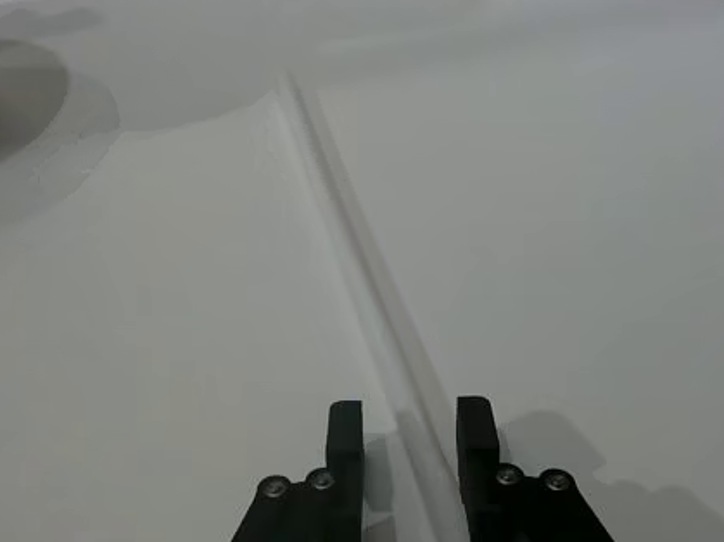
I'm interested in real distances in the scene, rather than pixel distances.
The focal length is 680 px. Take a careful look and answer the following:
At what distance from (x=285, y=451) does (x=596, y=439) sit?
0.269 ft

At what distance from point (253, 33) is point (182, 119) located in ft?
0.195

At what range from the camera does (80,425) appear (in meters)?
0.189

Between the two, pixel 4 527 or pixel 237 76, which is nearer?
pixel 4 527

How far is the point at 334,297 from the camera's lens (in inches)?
8.27

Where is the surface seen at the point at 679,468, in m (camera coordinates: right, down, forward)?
(0.081, 0.051, 0.171)

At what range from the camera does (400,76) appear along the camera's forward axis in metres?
0.273

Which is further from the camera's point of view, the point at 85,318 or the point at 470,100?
the point at 470,100

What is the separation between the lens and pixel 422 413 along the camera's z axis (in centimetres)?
18.5

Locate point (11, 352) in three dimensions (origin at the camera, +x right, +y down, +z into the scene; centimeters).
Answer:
(-10.7, 2.5, 20.5)

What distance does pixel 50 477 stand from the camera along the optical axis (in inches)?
7.08

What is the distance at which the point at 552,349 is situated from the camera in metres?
0.194

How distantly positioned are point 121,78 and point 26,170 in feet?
0.192

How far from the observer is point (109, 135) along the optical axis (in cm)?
26.5

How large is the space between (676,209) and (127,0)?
0.261 m

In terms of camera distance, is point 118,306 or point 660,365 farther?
point 118,306

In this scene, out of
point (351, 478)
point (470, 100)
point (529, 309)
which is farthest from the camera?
point (470, 100)

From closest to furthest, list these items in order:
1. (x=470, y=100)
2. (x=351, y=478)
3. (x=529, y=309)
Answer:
(x=351, y=478) → (x=529, y=309) → (x=470, y=100)

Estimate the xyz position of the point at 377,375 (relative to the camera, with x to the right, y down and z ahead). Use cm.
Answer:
(0.4, 3.0, 19.3)

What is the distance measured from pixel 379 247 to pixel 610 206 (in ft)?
0.256

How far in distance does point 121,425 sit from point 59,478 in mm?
21

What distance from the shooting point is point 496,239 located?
221 mm

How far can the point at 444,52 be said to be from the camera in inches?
11.01
